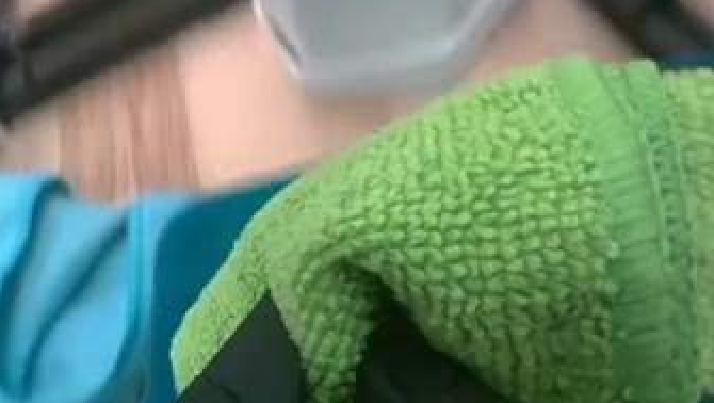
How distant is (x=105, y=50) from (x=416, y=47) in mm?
200

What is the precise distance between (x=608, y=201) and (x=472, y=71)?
24.5cm

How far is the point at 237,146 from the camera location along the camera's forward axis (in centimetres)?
33.5

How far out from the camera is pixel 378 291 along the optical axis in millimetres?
84

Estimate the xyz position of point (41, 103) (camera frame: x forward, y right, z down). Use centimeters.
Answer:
(39.9, -19.4, -6.1)

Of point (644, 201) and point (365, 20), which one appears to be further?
point (365, 20)

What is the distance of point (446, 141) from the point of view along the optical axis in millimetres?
88

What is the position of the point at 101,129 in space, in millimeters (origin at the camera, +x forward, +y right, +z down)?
(372, -145, -41)

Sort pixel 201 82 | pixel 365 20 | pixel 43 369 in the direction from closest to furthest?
pixel 43 369, pixel 365 20, pixel 201 82

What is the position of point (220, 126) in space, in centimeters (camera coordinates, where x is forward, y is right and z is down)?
(34.6, -7.0, -3.8)

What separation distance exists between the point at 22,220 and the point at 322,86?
15.0 centimetres

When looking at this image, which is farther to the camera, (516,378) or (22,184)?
(22,184)

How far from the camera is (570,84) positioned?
0.294 ft

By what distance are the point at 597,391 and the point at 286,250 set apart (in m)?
0.039

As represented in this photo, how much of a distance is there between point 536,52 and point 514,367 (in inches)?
9.97

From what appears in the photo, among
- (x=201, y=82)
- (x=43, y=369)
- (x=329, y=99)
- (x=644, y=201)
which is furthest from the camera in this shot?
(x=201, y=82)

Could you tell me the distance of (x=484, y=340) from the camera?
3.15 inches

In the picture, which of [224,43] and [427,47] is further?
[224,43]

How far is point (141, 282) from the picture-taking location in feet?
0.816

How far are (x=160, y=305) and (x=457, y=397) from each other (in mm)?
169

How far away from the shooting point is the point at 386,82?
31.7 centimetres

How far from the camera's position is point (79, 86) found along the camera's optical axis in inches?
15.79

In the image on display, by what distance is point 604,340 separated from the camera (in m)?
0.081
